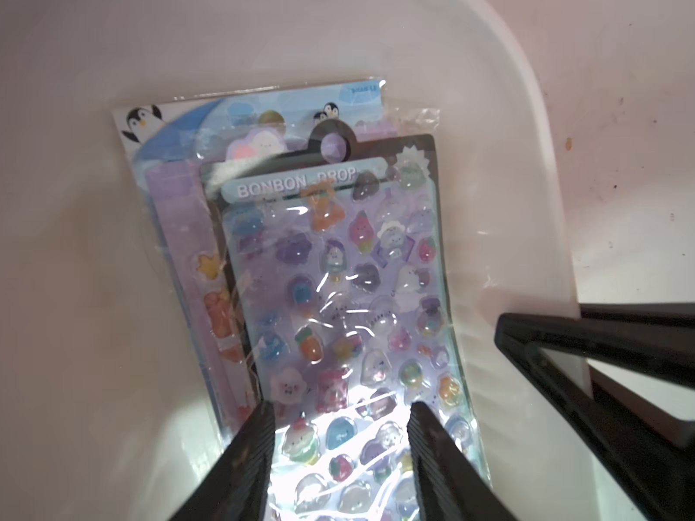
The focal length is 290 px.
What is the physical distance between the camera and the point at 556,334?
0.339ft

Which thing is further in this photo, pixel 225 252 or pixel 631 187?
pixel 631 187

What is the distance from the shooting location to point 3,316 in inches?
3.86

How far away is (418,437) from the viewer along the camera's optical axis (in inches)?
3.39

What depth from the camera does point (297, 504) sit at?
0.411 ft

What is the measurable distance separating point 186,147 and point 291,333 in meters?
0.075

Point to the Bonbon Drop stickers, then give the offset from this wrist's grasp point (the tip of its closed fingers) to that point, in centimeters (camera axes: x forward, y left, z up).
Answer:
(340,294), offset (2.7, 0.0, 3.6)

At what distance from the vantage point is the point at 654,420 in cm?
10.0

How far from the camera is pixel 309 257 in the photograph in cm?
11.4

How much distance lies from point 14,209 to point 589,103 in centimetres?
30.9

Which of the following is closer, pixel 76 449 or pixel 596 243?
pixel 76 449

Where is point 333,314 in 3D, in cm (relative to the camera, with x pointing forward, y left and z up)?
(12.3, 0.6, -2.1)

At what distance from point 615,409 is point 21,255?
8.31 inches

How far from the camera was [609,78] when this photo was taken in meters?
0.207

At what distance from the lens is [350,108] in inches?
4.51

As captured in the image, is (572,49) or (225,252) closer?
(225,252)

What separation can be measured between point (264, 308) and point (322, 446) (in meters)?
0.064

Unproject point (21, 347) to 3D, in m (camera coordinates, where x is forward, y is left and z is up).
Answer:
(0.100, 0.116, -0.029)
